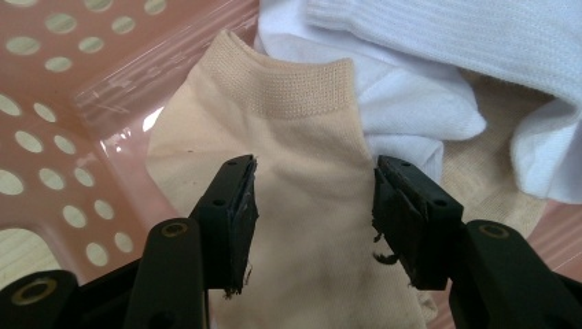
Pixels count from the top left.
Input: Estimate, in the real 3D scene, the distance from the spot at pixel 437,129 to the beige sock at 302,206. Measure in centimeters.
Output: ~5.5 centimetres
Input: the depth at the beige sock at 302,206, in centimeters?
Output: ~11.7 centimetres
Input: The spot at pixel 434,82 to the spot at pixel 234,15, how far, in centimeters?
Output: ~9.3 centimetres
